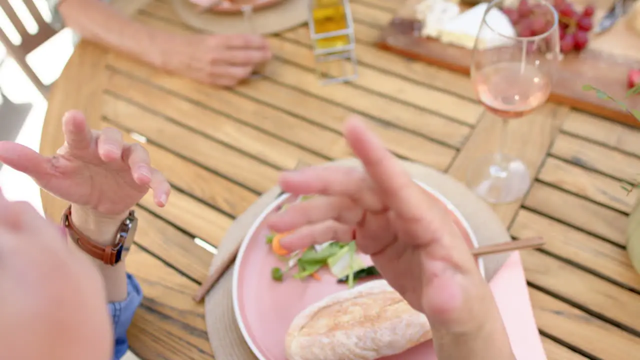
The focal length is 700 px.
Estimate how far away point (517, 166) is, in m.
0.799
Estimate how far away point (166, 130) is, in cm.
91.1
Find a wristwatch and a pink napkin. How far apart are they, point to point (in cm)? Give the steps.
Wristwatch: pixel (100, 250), depth ≈ 71.2 cm
Pink napkin: pixel (517, 310), depth ≈ 66.6 cm
Difference in the image plane ≈ 41.5 cm
Depth difference = 71.2 − 66.6 = 4.6 cm
Straight-line distance = √(difference in the image plane² + depth difference²) = √(41.5² + 4.6²) = 41.8 cm
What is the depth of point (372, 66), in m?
0.949
